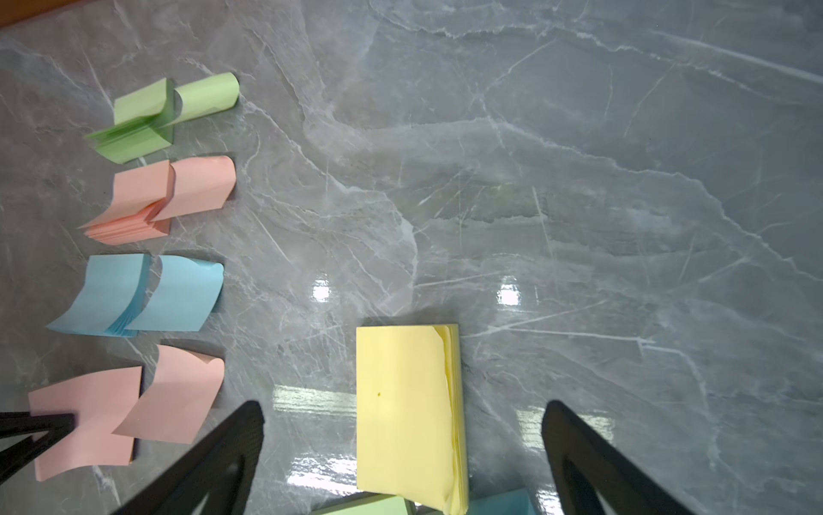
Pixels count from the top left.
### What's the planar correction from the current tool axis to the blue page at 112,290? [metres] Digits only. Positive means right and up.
-0.296, -0.076

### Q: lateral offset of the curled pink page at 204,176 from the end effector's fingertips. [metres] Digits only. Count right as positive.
-0.206

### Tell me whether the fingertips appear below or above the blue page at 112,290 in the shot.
below

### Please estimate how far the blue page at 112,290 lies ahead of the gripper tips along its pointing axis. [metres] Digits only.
0.180

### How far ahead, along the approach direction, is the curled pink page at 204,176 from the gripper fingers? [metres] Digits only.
0.233

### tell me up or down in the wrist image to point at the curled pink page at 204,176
up

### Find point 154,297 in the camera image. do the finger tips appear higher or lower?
lower

